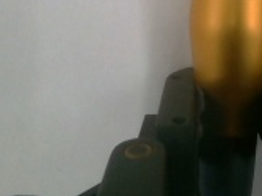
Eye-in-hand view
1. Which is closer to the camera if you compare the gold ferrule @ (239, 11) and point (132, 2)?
It's the gold ferrule @ (239, 11).
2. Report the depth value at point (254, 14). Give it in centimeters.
Depth: 7.0 centimeters.
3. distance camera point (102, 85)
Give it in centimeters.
Roughly 11.1 centimeters.
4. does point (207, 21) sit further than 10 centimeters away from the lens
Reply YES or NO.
NO
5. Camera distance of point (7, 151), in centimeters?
Somewhere near 12.0 centimeters.
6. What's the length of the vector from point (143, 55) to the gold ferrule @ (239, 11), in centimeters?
My estimate is 4.2 centimeters.
